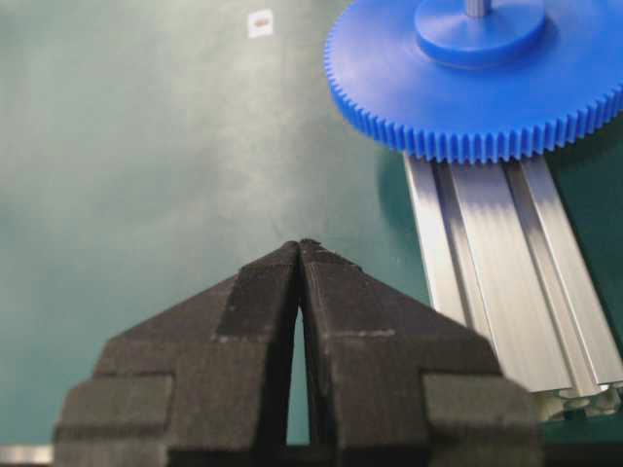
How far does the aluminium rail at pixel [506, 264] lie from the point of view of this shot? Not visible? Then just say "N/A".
259 millimeters
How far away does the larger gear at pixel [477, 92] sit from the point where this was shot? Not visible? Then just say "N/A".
278 millimeters
